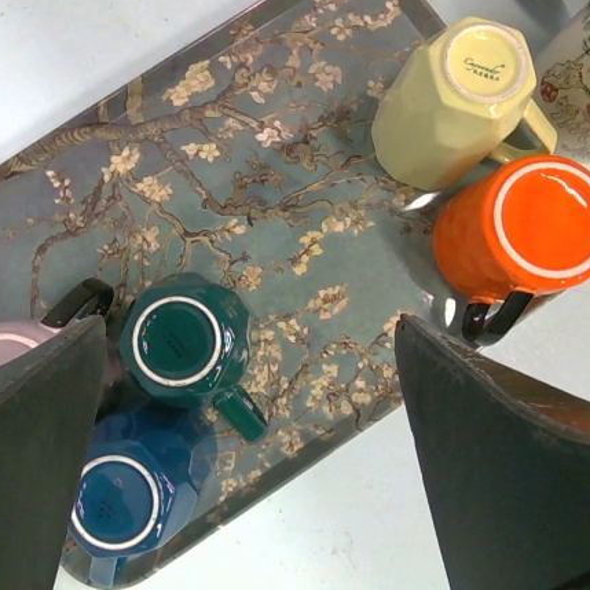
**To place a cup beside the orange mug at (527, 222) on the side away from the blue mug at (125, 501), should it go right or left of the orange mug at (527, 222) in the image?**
Right.

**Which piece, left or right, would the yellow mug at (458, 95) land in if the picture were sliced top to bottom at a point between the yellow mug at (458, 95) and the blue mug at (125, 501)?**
Right.

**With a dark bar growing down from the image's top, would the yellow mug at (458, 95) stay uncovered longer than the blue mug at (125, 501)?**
No.

